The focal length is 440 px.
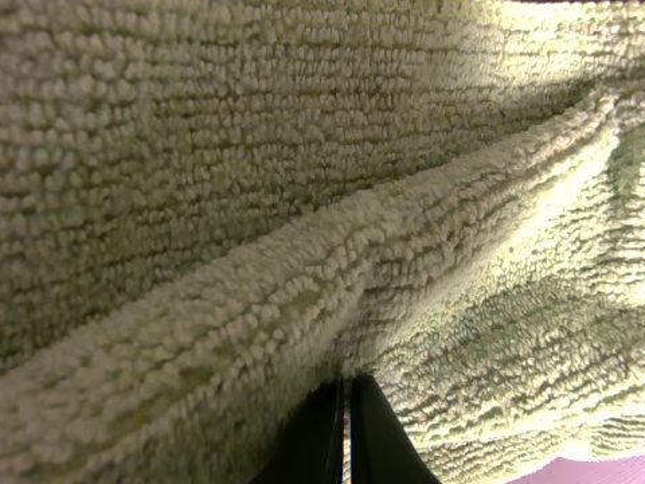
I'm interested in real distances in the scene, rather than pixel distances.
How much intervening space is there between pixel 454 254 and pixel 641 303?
71 mm

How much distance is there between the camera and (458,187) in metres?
0.094

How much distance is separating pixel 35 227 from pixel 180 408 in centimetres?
3.3

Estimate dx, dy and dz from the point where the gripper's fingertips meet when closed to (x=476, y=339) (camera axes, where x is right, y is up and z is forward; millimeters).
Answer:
(37, 8, 17)

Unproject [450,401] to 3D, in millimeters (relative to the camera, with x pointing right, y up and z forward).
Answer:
(33, -41, 111)

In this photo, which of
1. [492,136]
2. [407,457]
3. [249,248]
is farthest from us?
[492,136]

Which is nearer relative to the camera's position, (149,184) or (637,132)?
(149,184)

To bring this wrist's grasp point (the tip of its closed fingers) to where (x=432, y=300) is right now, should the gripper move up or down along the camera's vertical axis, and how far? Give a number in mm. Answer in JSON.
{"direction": "up", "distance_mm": 21}

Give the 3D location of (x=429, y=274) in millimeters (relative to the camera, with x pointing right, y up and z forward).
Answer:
(22, -7, 89)

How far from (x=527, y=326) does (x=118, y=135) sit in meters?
0.107

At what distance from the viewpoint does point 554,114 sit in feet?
0.353

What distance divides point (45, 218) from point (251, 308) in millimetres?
32

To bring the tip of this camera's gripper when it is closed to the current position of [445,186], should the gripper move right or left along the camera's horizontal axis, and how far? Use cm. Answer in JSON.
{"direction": "right", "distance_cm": 2.3}

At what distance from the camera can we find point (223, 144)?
7.3 cm

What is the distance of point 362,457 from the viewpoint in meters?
0.062

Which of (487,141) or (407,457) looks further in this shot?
(487,141)

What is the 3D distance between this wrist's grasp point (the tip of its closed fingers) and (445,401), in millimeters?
33

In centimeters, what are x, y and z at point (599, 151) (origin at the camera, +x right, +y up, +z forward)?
(7.2, 2.4, 10.9)

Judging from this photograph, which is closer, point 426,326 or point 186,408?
point 186,408

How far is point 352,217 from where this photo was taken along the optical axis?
0.086 m

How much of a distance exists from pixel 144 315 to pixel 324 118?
4.5 cm

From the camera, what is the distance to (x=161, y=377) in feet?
0.214

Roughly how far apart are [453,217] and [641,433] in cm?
10.6

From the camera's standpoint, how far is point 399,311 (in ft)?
0.292

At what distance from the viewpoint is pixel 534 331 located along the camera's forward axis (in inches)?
4.57

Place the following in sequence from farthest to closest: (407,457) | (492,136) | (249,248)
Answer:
(492,136), (249,248), (407,457)

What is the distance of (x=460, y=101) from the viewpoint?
9.3cm
